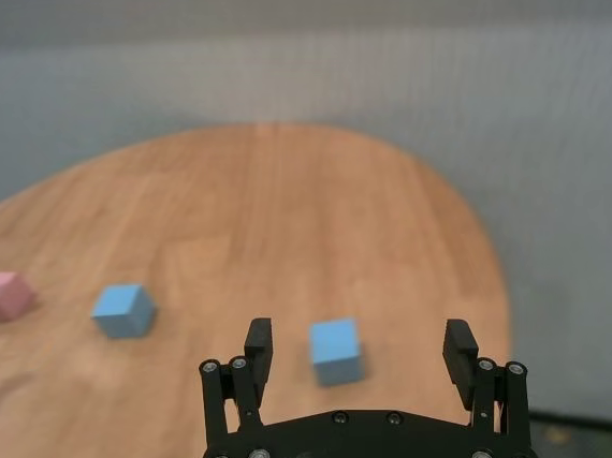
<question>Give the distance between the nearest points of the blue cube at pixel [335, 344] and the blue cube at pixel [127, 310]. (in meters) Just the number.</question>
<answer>0.142</answer>
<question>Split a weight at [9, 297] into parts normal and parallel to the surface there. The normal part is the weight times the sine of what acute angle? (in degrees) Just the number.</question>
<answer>1</answer>
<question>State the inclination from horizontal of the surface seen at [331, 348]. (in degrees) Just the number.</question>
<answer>1</answer>
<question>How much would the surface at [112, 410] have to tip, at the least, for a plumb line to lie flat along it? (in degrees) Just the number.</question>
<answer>90</answer>
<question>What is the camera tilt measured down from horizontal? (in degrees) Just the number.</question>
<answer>40</answer>
